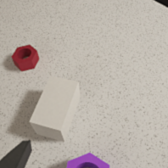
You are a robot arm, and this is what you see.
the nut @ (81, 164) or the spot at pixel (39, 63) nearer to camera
the nut @ (81, 164)
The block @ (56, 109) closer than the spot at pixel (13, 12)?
yes
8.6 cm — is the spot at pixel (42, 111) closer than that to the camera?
no
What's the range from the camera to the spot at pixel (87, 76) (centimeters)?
27.2 cm
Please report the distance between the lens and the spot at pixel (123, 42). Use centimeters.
30.7 cm
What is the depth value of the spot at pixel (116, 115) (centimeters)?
23.7 cm
